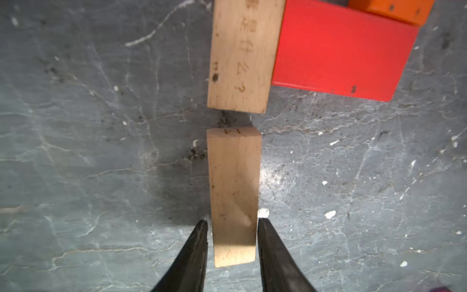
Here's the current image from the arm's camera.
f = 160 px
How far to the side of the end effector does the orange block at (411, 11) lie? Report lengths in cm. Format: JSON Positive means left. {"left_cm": -7.1}
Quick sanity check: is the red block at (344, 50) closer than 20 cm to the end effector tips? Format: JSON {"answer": true}
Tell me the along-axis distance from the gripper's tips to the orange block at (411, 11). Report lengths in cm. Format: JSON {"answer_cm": 1.7}
